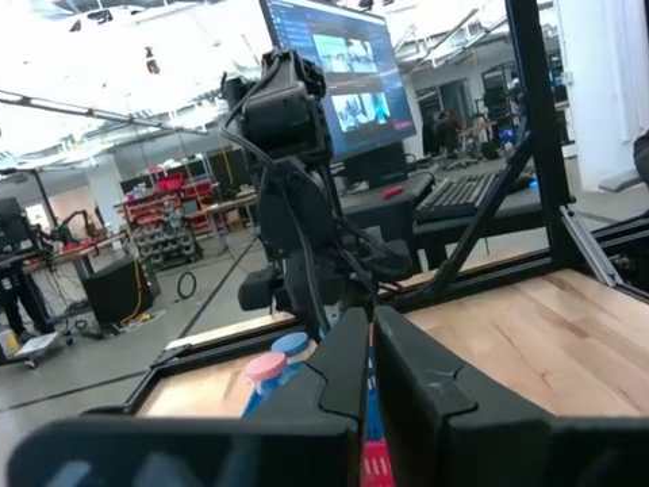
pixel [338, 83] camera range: 1148 millimetres
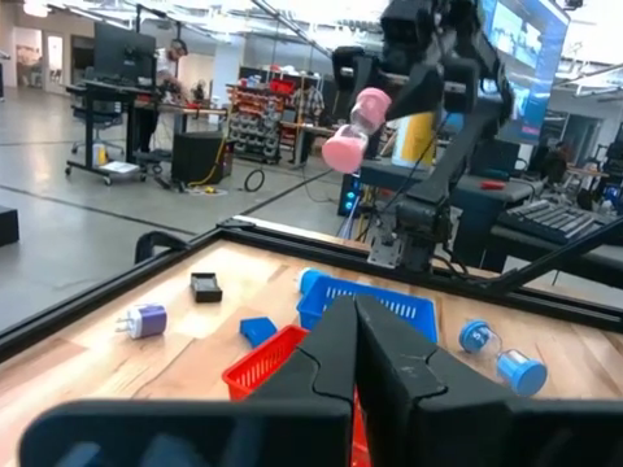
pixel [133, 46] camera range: 3808 millimetres
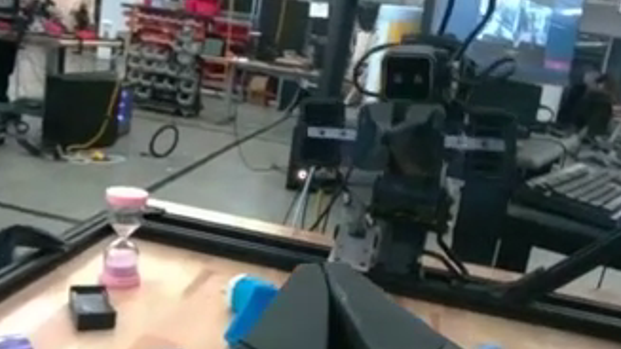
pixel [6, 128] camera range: 4451 millimetres
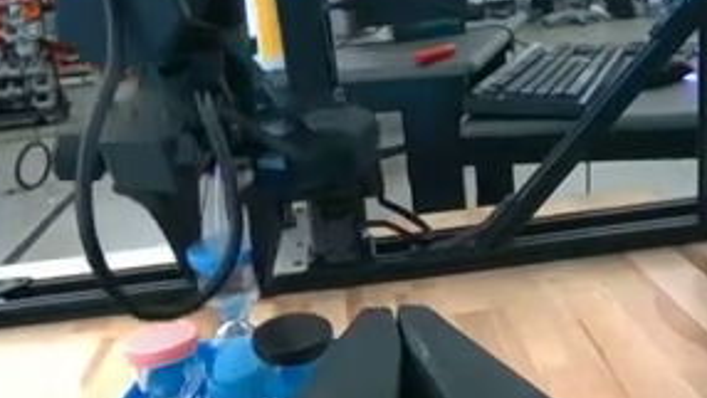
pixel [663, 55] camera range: 715 millimetres
